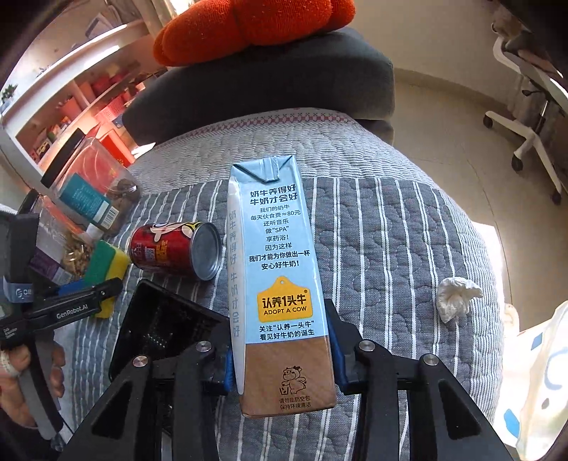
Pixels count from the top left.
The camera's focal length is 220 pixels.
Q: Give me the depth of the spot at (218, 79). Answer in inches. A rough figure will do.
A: 10
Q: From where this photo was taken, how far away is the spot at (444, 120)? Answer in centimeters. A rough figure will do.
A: 63
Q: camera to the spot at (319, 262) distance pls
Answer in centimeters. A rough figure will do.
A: 18
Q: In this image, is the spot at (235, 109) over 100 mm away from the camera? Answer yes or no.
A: yes
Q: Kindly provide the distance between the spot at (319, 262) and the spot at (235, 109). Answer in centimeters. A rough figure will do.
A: 28
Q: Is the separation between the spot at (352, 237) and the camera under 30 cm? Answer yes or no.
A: yes
